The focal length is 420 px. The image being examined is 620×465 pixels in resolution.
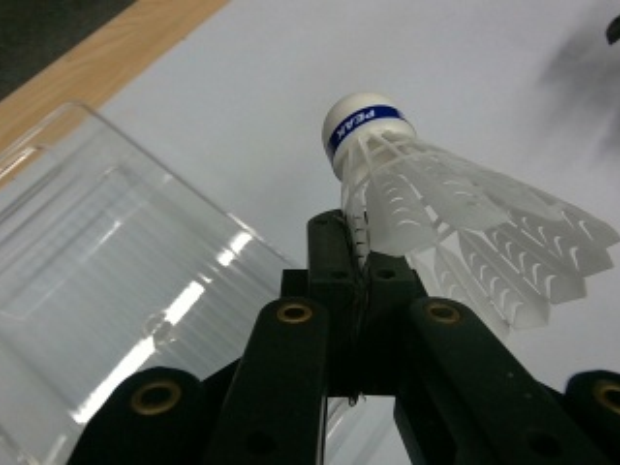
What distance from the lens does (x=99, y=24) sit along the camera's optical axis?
129.7 cm

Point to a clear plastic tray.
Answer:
(78,281)

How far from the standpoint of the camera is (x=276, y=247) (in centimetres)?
32.0

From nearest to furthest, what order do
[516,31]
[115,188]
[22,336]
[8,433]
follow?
[8,433] → [22,336] → [115,188] → [516,31]

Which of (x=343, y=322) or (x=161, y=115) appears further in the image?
(x=161, y=115)

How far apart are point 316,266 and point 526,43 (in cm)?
42.7

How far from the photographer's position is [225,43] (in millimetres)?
398

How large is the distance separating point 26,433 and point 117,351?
7.2 centimetres

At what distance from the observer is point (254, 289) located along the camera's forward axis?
0.306 meters

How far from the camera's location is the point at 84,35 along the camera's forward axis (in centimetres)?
127.4

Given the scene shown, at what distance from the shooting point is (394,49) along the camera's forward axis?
15.79 inches

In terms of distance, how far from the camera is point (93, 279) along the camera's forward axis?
0.306 m

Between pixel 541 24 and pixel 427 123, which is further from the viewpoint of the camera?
pixel 541 24

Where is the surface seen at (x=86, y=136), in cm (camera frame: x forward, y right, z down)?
(35.2, -19.0, -8.1)

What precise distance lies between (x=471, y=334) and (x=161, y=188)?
0.308 m

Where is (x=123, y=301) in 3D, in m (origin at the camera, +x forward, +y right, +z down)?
(0.301, -0.135, 0.050)

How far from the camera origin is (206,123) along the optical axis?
362 mm

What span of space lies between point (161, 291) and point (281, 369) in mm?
266
